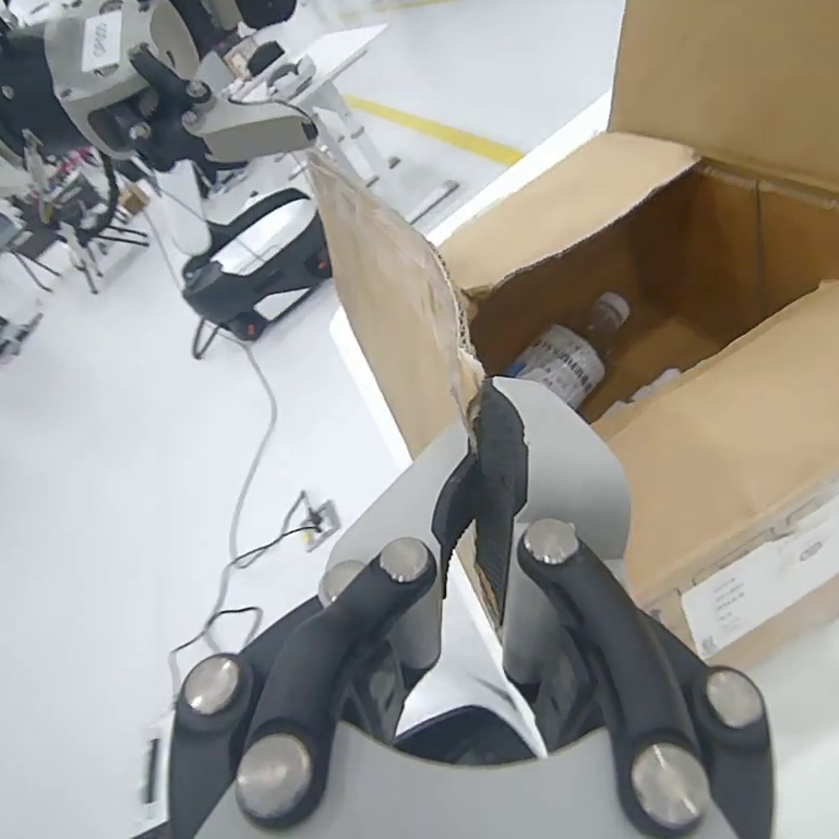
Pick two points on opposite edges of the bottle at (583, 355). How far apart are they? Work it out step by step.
Physical size ≈ 5.3 cm
Endpoints: (552, 325), (604, 375)
Size in the image = sqrt((604 - 552)^2 + (375 - 325)^2) = 72 px
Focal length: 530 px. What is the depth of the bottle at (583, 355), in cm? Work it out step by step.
Depth = focal length * physical size / size in the image = 530 * 5.3 / 72 = 39.0 cm
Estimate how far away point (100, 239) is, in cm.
406.4
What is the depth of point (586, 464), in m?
0.098
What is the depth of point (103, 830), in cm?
120.8
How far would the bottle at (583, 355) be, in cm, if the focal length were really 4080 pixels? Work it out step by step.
Depth = focal length * physical size / size in the image = 4080 * 5.3 / 72 = 300.3 cm
